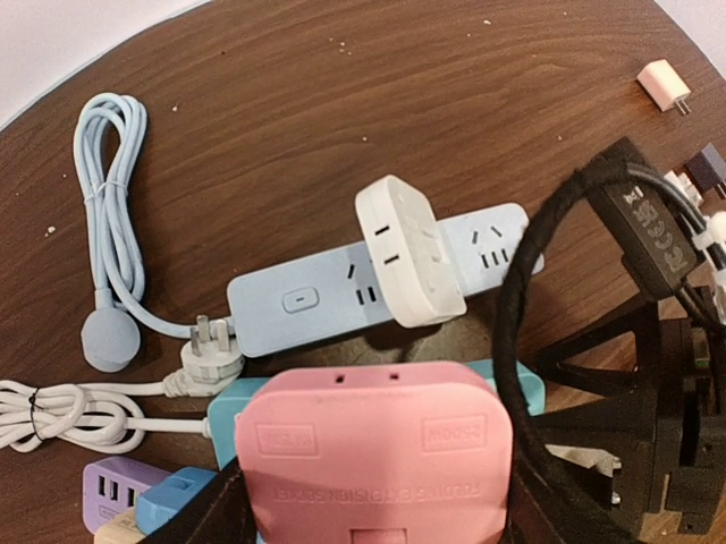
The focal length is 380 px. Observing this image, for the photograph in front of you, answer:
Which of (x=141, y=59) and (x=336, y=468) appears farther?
(x=141, y=59)

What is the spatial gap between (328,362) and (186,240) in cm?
12.1

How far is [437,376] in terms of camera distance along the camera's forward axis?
0.080 metres

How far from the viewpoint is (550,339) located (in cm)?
21.9

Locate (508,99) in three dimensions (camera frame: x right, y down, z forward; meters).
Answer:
(0.105, -0.143, 0.261)

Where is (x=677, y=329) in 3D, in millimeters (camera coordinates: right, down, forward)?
(125, 19, 122)

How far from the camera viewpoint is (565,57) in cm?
27.8

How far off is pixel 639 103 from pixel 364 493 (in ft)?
1.259

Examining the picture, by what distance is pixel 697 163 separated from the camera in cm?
24.4

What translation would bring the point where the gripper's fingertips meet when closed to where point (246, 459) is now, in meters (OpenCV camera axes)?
(-0.030, -0.012, -0.015)

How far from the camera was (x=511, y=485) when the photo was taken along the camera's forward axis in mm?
84

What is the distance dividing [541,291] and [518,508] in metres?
0.172

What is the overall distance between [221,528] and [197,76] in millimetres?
314

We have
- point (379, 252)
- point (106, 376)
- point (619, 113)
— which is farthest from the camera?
point (619, 113)

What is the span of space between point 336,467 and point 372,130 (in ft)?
0.739

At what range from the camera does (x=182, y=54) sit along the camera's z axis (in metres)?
0.267

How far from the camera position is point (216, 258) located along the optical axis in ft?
0.738

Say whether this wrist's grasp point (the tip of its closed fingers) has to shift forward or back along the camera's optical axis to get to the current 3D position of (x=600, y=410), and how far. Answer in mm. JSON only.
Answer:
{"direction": "forward", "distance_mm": 21}

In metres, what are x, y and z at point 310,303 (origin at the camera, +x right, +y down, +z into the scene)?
(-0.032, 0.010, 0.191)

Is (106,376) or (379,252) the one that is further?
(106,376)

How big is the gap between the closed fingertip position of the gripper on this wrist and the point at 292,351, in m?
0.130

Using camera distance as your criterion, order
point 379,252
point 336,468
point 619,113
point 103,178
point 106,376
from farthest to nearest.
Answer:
point 619,113
point 103,178
point 106,376
point 379,252
point 336,468

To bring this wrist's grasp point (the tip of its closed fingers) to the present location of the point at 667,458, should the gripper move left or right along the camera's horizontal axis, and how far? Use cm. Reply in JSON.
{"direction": "right", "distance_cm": 9.7}

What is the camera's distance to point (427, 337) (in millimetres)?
218

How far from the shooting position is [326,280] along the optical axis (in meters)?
0.195

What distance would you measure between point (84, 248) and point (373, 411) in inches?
10.34

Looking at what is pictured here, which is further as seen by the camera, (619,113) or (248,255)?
(619,113)
